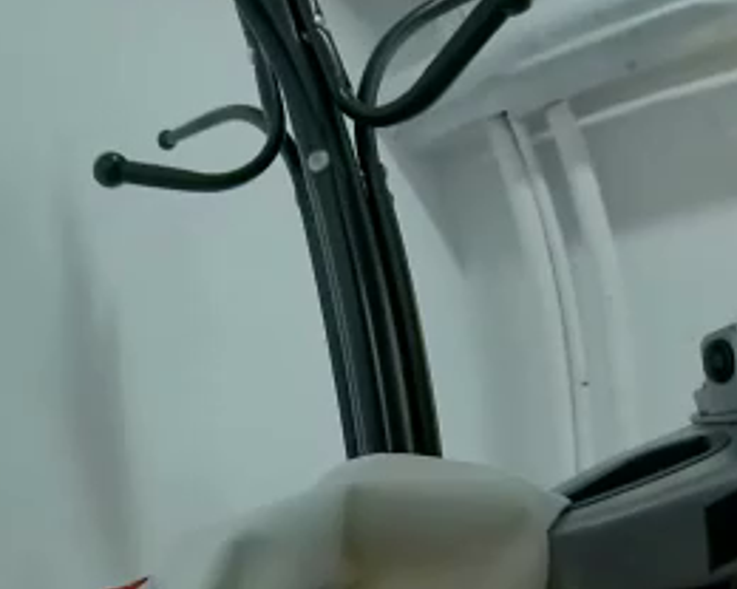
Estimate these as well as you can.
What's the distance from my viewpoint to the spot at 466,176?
Roughly 1852 millimeters

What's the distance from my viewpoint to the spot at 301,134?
Roughly 259 millimeters

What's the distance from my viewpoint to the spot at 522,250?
Roughly 1517 millimeters

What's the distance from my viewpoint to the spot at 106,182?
Roughly 232 millimeters

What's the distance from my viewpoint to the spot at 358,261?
Roughly 246 millimeters

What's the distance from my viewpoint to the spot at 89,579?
Roughly 346 millimeters

